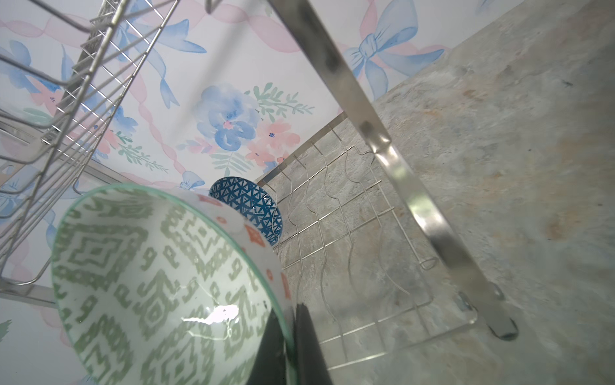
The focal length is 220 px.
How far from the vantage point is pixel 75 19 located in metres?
0.34

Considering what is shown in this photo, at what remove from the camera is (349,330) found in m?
0.24

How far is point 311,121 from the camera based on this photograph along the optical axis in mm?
469

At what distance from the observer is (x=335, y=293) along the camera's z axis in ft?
0.90

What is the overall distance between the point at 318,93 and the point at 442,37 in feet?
0.67

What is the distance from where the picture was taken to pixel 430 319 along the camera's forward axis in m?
0.21

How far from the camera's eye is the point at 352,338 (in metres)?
0.24

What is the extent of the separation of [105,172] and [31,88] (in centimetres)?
21.9

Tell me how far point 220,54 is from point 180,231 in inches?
14.35

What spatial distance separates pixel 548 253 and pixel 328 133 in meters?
0.34

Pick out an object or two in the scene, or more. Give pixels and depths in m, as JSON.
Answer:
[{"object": "grey-green patterned bowl", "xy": [153, 285], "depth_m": 0.122}, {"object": "blue bowl", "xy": [245, 204], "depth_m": 0.338}]

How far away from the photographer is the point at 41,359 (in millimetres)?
386

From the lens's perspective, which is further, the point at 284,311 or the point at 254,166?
the point at 254,166

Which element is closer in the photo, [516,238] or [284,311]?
[284,311]

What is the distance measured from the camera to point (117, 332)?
0.11 meters

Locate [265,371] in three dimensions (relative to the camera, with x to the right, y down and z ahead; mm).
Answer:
(-12, 47, 60)

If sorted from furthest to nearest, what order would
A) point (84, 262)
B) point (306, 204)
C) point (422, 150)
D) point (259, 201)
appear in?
point (306, 204), point (259, 201), point (422, 150), point (84, 262)

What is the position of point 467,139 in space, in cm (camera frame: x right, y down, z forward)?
(18.2, -5.7, 27.1)
